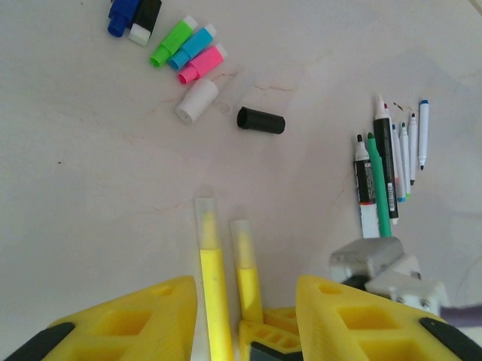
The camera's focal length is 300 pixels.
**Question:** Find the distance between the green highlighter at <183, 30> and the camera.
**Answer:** Roughly 20 centimetres

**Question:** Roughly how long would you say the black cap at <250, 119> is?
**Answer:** Roughly 4 centimetres

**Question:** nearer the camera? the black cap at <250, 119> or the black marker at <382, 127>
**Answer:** The black cap

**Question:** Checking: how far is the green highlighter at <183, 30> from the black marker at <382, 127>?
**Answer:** Roughly 22 centimetres

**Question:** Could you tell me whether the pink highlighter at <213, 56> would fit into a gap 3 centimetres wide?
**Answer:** Yes

